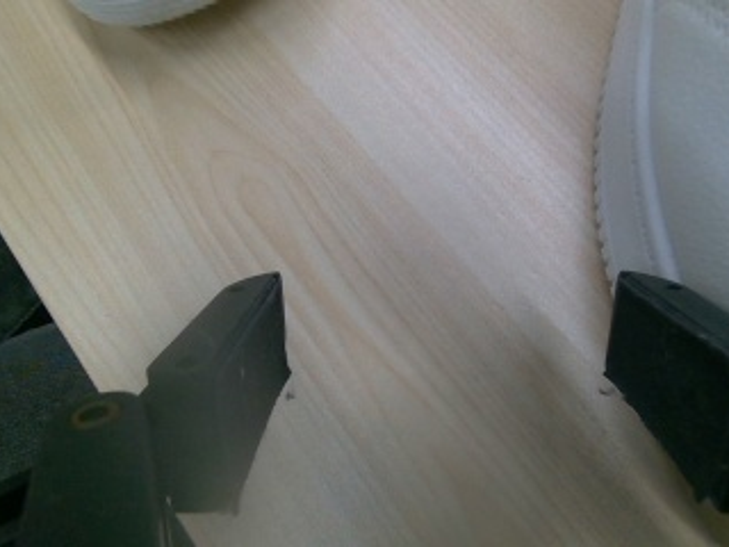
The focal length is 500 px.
From where this photo was taken, how far away is pixel (408,509)? (Unit: cm) Just the number. 13.5
Is pixel (258,149) at a shallower depth than pixel (201,343)? True or false? false
Tell me the distance from the viewpoint to pixel (575,438). (Unit: cm) Just the number. 12.8
Taking depth into account, what's the distance between pixel (201,343) and pixel (582,295)? (Unit: cm) Just the number. 10.2
What is the Euclidean distance between pixel (500,356) and pixel (575,438)? (Unit: cm) Just the number. 2.9
How far into the scene is pixel (582,295), counting from the camera? (Unit: cm) Just the number. 13.2
How far away does pixel (570,363) sit from the point where this was shot? (Unit: cm) Just the number. 13.1
